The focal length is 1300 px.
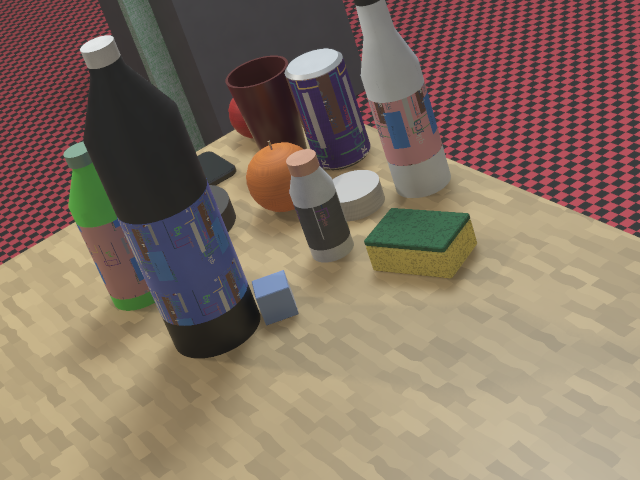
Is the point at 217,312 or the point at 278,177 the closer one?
the point at 217,312

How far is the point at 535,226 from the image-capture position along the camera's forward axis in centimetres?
124.2

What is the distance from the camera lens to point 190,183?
3.748ft

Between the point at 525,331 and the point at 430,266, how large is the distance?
135mm

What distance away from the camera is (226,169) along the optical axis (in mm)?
1513

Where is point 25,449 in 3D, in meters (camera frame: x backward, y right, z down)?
(-1.185, -0.269, 0.191)

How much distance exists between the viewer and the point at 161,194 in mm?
1128

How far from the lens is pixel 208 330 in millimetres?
1204

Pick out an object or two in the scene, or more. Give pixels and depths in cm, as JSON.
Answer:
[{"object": "cylinder", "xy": [359, 193], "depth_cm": 134.4}]

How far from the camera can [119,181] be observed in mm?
1123

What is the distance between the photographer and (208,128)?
9.904 ft

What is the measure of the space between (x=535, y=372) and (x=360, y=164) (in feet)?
1.464

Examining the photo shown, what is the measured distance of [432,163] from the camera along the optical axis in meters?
1.332

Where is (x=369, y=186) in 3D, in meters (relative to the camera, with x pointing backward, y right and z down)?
(-1.350, 0.051, -0.056)

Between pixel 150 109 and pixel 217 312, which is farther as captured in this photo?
pixel 217 312

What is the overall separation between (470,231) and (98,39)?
390 millimetres

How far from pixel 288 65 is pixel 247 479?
1.737 ft

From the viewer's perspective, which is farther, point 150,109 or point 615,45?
point 615,45
